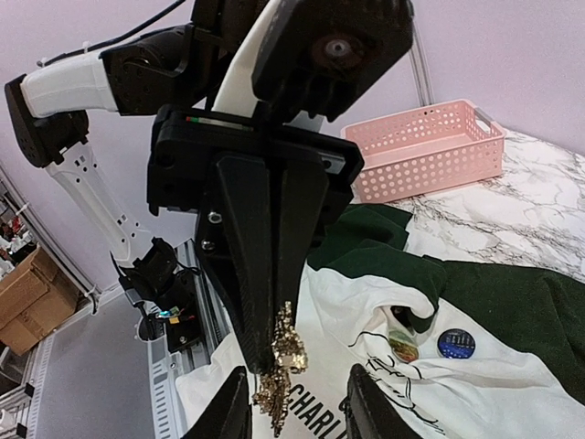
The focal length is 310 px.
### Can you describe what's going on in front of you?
A black robot gripper is reaching down with a shiny gold ornament at its fingertips, above some white and dark green fabric. Round badges lie on the fabric, and a perforated basket sits behind it. Another robot arm and a cardboard box are off to the left.

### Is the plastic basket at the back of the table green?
No, it's pink.

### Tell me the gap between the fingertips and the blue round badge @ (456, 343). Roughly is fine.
Close to 28 centimeters.

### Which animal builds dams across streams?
The beaver.

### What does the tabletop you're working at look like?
It has a white marble pattern with grey veins.

